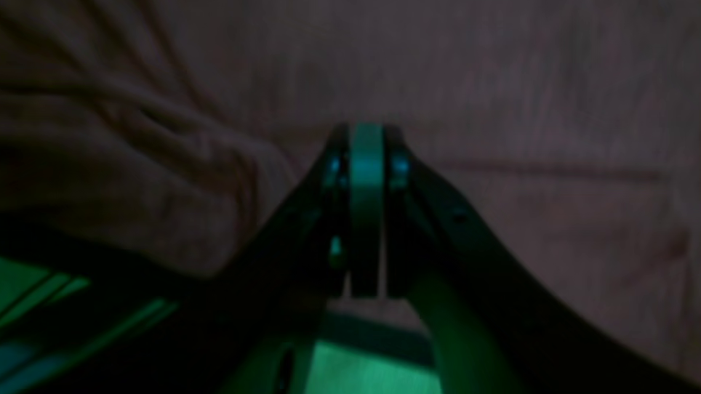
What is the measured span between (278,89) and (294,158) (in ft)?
0.100

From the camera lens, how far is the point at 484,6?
0.155 m

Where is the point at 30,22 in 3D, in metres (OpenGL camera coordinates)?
(-0.144, 0.079, -0.185)

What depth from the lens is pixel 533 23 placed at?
15.4cm

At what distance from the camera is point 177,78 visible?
0.179 metres

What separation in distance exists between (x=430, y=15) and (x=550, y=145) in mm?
74

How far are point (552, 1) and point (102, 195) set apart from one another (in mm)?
213

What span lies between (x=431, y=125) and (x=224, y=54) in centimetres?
9.4

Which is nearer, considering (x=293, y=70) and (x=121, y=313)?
(x=293, y=70)

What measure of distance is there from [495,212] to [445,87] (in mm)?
58

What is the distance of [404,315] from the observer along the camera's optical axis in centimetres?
18.4

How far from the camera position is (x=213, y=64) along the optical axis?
0.577 ft

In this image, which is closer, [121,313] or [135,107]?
[135,107]

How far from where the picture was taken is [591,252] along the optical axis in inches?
6.63

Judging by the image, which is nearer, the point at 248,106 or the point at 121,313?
the point at 248,106

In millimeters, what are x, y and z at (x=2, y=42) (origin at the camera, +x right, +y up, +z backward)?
(-159, 71, -188)

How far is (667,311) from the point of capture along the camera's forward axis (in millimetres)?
168

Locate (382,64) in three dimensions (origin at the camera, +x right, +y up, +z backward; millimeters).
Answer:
(14, 55, -164)

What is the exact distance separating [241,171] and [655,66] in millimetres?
179

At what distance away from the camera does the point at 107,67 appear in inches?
7.21

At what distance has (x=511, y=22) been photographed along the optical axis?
0.507 feet
